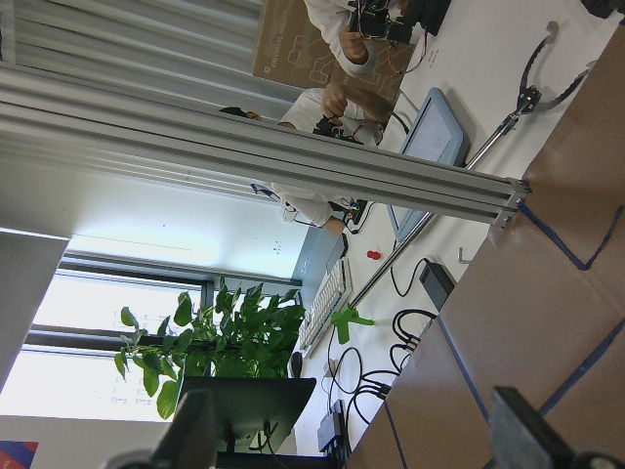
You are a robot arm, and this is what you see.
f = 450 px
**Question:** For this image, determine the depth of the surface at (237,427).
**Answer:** I'd estimate 45.6 inches.

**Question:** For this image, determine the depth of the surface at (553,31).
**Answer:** I'd estimate 27.7 inches.

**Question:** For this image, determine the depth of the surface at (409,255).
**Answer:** I'd estimate 40.6 inches.

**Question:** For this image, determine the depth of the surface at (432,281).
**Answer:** I'd estimate 34.5 inches.

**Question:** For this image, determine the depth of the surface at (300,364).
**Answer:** I'd estimate 65.1 inches.

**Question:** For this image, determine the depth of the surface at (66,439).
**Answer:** I'd estimate 94.2 inches.

